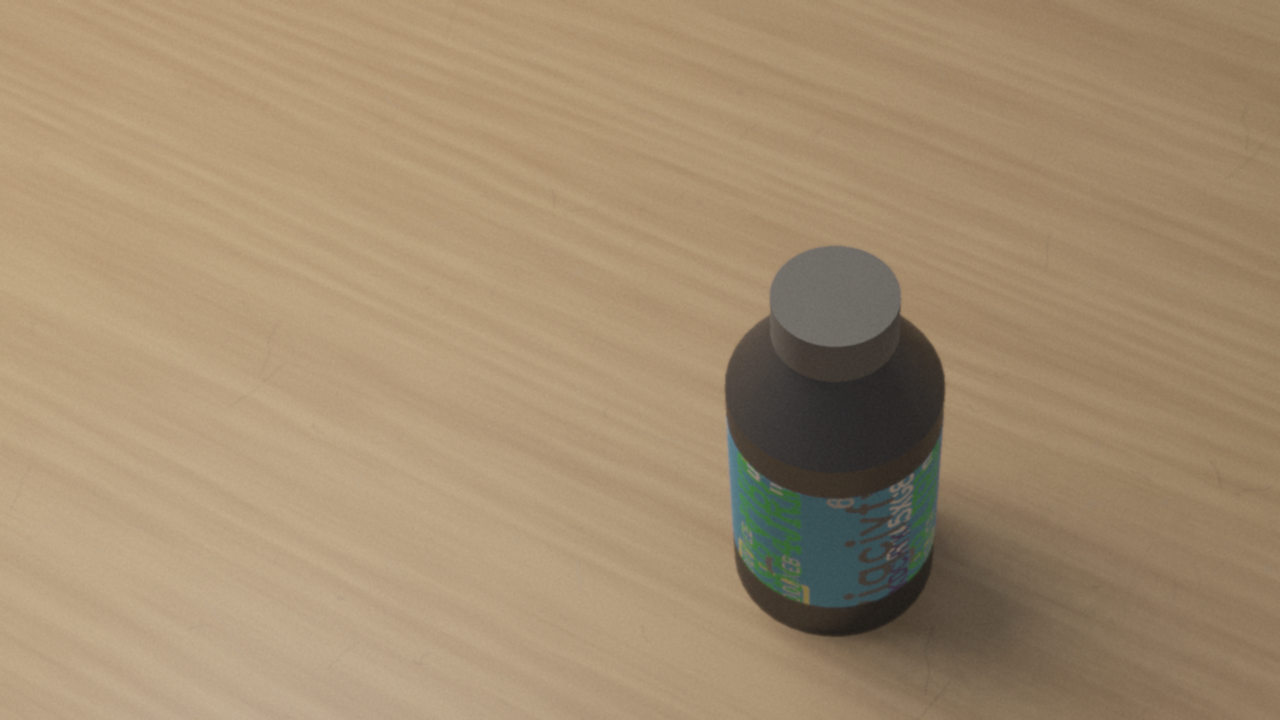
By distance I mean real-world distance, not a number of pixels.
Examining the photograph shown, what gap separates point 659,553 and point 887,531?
78 mm

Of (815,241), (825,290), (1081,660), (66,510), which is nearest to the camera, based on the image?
(825,290)

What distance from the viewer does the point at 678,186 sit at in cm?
65.4

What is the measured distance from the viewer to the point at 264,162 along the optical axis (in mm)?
672

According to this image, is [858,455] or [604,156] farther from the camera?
[604,156]

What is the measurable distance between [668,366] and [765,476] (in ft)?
0.360

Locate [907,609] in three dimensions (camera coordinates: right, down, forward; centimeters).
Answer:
(7.0, 6.5, 55.6)

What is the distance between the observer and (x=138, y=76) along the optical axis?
70.1 centimetres

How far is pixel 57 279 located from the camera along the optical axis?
64.8cm

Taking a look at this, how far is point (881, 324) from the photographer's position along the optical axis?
1.568ft

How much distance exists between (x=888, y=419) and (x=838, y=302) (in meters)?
0.031

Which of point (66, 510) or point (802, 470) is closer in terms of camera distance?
point (802, 470)

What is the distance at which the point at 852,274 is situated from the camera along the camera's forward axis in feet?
1.599

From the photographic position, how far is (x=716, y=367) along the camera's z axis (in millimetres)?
610

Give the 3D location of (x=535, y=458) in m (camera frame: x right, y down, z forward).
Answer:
(-0.029, 0.028, 0.594)

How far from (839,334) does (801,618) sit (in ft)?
0.335

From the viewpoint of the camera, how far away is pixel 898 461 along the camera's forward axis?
1.629ft

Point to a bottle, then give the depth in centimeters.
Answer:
(834,447), 49.2 centimeters
